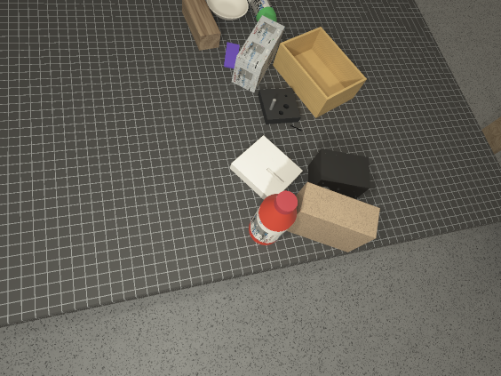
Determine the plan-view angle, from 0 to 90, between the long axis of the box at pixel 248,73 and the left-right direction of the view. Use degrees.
67
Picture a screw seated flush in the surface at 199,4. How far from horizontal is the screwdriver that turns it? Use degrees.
90
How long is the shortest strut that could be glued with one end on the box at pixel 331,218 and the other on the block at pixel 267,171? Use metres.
0.022
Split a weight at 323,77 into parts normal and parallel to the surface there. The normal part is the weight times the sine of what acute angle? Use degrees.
90
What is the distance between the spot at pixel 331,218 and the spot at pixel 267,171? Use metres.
0.156
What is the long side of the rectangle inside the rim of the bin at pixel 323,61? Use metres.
0.142
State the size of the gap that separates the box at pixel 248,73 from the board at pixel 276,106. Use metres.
0.008
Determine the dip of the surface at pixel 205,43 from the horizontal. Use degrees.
90
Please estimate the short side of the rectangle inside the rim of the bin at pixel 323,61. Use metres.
0.102
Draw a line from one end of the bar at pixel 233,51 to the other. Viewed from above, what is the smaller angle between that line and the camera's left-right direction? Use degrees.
86
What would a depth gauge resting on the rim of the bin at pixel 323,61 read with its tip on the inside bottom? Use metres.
0.054
